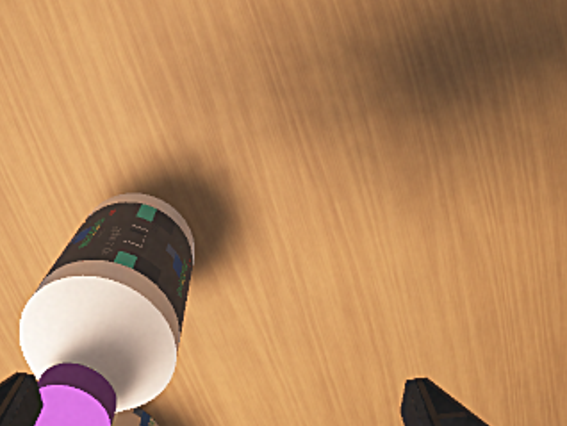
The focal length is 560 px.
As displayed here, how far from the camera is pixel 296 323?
0.335 m

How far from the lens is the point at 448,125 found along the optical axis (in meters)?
0.300

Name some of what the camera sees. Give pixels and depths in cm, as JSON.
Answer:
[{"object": "bottle", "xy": [107, 318], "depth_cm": 19.6}]

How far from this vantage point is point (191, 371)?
34.2 centimetres

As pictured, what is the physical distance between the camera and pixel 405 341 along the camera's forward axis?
34.6cm

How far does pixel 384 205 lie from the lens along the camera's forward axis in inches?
12.32

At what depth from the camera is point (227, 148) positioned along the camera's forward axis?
29.5cm

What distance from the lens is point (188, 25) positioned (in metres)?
0.271

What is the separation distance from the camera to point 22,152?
0.286 metres
